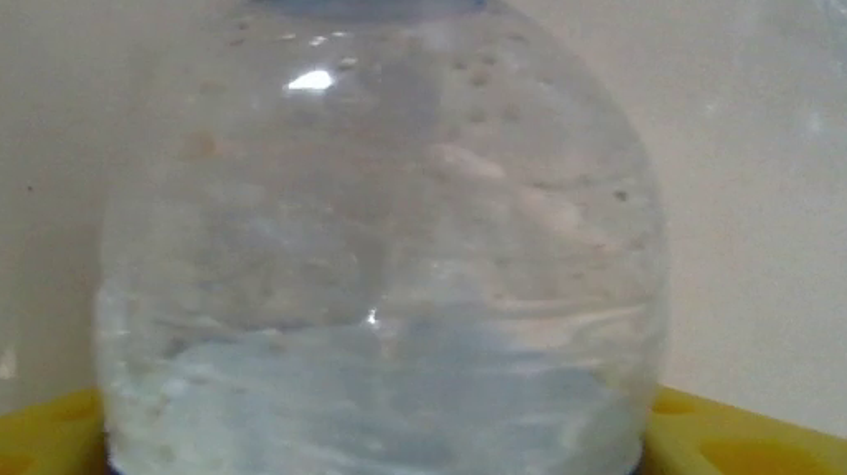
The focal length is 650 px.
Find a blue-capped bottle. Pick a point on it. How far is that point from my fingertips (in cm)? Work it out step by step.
Where the fingertips would meet: pixel (366, 408), depth ≈ 9.4 cm
Blue-capped bottle: pixel (385, 254), depth ≈ 6.6 cm
Forward = object depth - fingertip depth = 6.6 - 9.4 = -2.8 cm
Right of the fingertips ≈ 0.1 cm
Down from the fingertips ≈ -2.6 cm
Total distance = √(forward² + right² + down²) = √((-2.8)² + 0.1² + (-2.6)²) = 3.8 cm
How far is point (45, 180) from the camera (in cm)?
9.2
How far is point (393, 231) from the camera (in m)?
0.07
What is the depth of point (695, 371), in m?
0.11
